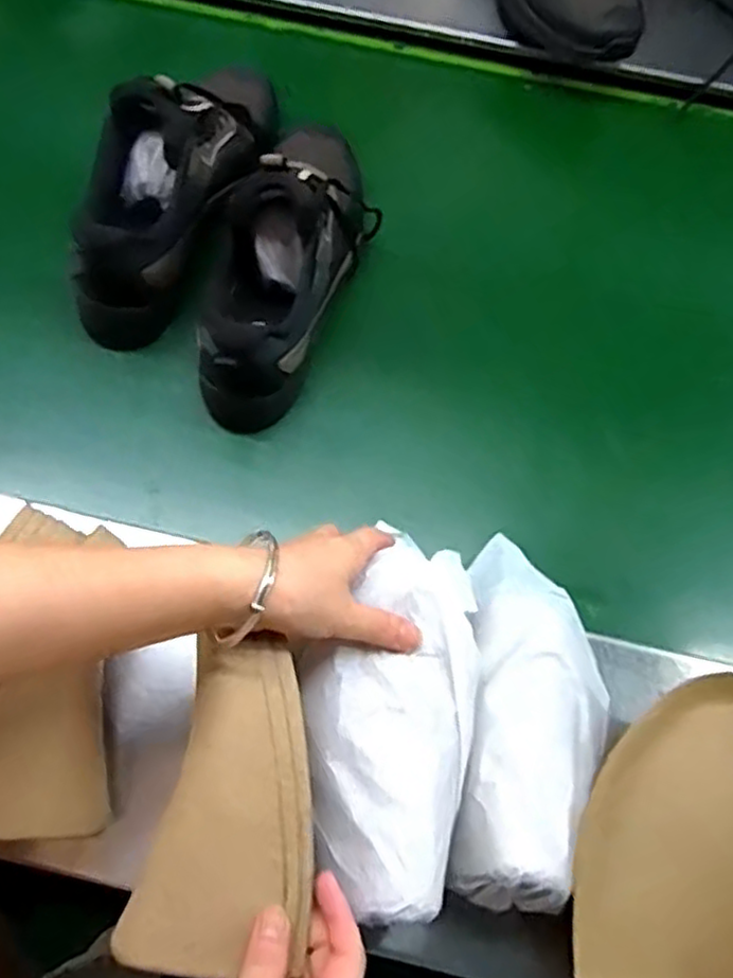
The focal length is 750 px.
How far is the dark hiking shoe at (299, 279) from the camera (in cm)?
60.2
